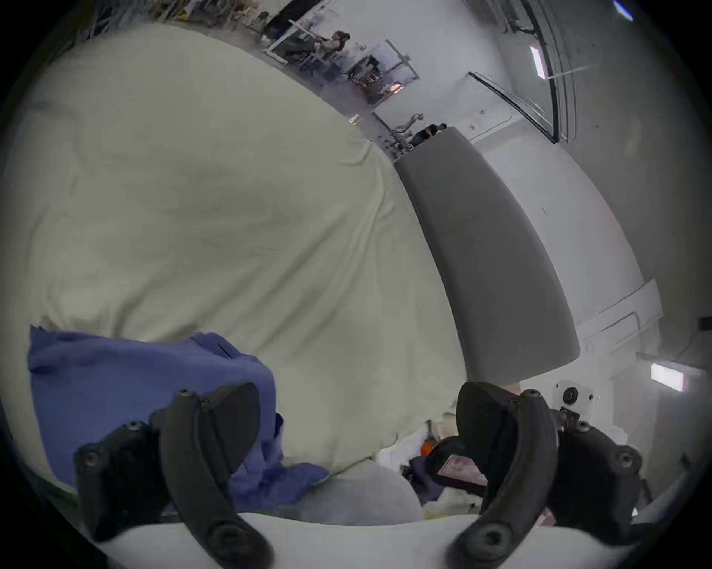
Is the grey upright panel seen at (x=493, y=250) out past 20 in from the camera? Yes
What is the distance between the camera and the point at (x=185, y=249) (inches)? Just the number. 8.2
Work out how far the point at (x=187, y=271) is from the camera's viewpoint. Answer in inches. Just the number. 8.0
